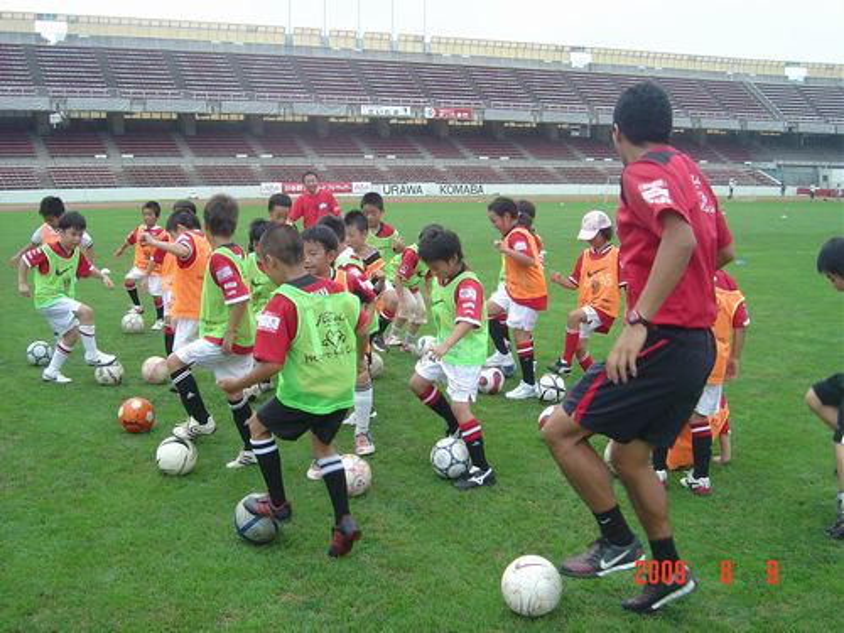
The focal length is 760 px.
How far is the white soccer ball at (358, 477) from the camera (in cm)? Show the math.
Edge pixels: (351, 453), (359, 496)
Physical size ≈ 30.4 cm
Size in pixels = √((359 − 351)² + (496 − 453)²) = 44 px
Depth = focal length × physical size ÷ size in pixels = 760 × 30.4 ÷ 44 = 525.1 cm
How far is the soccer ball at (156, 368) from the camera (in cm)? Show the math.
Edge pixels: (154, 355), (154, 384)
Physical size ≈ 31.3 cm
Size in pixels = 384 − 355 = 29 px
Depth = focal length × physical size ÷ size in pixels = 760 × 31.3 ÷ 29 = 820.3 cm
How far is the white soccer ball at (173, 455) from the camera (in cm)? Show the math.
Edge pixels: (155, 455), (197, 455)
Physical size ≈ 31.4 cm
Size in pixels = 197 − 155 = 42 px
Depth = focal length × physical size ÷ size in pixels = 760 × 31.4 ÷ 42 = 568.2 cm
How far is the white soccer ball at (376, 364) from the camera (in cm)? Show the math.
Edge pixels: (377, 353), (374, 378)
Physical size ≈ 28.8 cm
Size in pixels = √((377 − 374)² + (378 − 353)²) = 25 px
Depth = focal length × physical size ÷ size in pixels = 760 × 28.8 ÷ 25 = 875.5 cm
